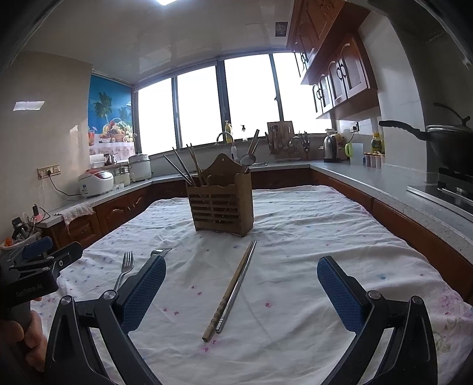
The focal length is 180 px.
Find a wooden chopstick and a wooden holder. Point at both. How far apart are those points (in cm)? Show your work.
Wooden chopstick: at (229, 291), depth ≈ 23.2 cm
Wooden holder: at (222, 207), depth ≈ 41.1 cm
Offset in the image plane ≈ 11.5 cm
Depth offset = 41.1 - 23.2 = 17.9 cm
Total distance = √(offset in the image plane² + depth offset²) = √(11.5² + 17.9²) = 21.3 cm
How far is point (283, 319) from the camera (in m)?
0.17
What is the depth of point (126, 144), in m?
2.03
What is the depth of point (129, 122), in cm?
206.2
